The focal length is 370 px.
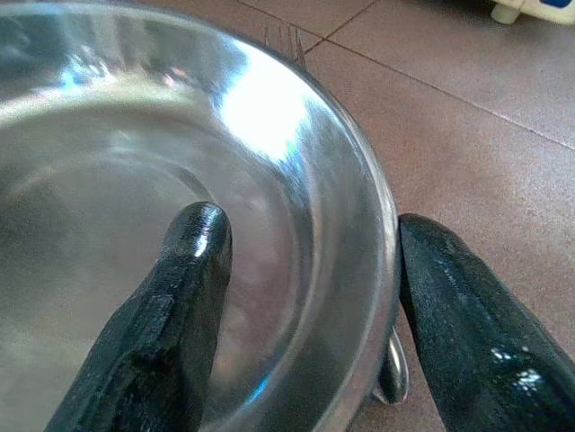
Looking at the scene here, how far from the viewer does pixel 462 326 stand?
64mm

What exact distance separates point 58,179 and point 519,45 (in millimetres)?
310

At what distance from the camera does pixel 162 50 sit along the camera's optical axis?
0.149 metres

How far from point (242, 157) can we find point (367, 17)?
0.580ft

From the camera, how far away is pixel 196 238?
0.082 meters

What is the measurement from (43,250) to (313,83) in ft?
0.363

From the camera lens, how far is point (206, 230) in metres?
0.086

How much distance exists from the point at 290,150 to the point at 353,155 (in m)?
0.030

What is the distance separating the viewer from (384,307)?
0.082 metres

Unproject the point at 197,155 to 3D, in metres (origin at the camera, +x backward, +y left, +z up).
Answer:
(-0.152, 0.039, 0.025)

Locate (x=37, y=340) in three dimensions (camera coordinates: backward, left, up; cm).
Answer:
(-10.4, 7.3, -3.6)

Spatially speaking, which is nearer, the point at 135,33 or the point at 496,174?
the point at 135,33

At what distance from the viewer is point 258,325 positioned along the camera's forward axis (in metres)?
0.111

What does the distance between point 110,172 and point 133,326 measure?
0.103 m

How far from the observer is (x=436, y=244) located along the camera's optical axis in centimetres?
8.0

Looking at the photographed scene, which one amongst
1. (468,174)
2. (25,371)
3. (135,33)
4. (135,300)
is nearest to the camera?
(135,300)

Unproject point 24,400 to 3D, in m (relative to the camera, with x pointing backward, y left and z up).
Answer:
(-0.094, 0.069, -0.048)

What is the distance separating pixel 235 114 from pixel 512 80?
0.637 ft

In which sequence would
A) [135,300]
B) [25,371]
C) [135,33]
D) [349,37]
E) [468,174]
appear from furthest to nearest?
[349,37] → [468,174] → [135,33] → [25,371] → [135,300]

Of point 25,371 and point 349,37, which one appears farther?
point 349,37

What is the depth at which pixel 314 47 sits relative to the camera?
226mm

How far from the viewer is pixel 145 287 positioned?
0.220 ft
